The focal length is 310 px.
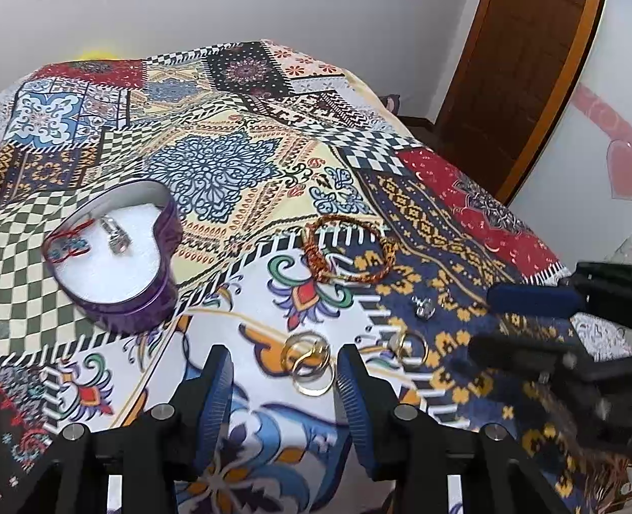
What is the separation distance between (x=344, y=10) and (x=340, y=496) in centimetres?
169.9

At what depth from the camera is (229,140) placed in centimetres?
28.3

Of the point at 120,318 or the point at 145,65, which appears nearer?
the point at 120,318

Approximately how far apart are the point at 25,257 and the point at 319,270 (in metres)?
0.23

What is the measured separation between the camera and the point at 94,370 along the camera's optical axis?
138mm

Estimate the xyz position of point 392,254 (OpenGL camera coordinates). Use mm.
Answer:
(51, 2, -202)

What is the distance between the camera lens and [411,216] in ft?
0.83

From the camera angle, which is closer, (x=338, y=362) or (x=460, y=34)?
(x=338, y=362)

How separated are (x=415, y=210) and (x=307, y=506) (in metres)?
0.23

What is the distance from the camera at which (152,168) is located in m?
0.24

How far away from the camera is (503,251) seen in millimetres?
243

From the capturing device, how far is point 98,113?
0.35 metres

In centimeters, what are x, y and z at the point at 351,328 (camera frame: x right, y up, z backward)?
(1.8, -3.5, -15.1)

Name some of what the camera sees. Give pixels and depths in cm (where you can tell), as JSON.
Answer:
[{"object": "purple heart-shaped jewelry box", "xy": [118, 266], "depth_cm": 16.0}, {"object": "braided orange-red bracelet", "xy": [348, 250]}, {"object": "wooden door", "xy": [532, 51]}, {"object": "patchwork bedspread", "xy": [234, 152], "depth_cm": 26.5}, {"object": "red string bracelet", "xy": [67, 248]}]

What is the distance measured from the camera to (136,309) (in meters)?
0.14

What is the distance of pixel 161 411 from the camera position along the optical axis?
0.07 m

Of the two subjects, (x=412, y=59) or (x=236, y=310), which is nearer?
(x=236, y=310)

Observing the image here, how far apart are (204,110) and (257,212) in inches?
8.50
